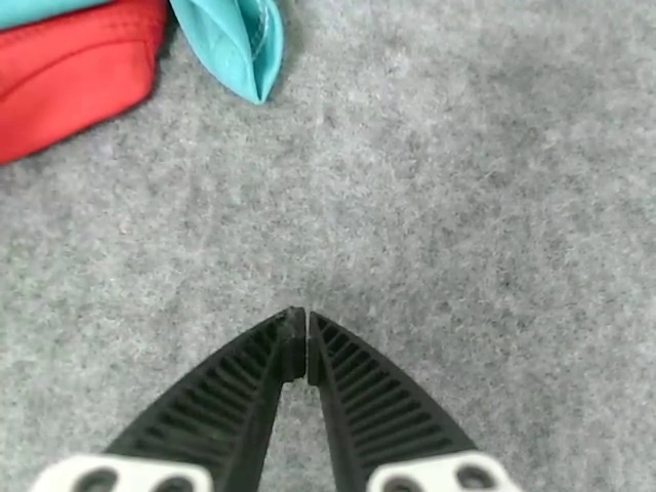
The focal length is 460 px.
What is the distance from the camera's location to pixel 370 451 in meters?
0.080

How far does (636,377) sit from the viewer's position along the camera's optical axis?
14.0 centimetres

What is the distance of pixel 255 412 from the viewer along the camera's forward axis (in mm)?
89

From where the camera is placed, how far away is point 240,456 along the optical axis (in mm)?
79

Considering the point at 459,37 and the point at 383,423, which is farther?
the point at 459,37

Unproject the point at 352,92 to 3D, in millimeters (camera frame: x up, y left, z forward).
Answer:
(48, -4, 144)

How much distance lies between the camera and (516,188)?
144 millimetres

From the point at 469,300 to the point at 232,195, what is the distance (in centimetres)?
7.8

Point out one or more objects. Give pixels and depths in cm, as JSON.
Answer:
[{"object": "red cotton shirt", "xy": [71, 62], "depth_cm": 12.5}, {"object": "teal cotton shirt", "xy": [231, 42], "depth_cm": 13.1}]

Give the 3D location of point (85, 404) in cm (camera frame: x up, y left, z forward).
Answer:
(-4.5, 7.2, 13.1)

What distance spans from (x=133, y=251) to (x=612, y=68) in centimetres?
16.0

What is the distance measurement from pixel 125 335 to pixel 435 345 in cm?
9.0

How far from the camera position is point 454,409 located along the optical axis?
5.40 inches

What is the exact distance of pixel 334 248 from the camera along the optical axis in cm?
13.9

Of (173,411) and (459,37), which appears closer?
(173,411)

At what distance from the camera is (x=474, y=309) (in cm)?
14.0

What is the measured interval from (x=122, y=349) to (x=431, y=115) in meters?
0.115

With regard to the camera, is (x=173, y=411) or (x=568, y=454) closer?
(x=173, y=411)
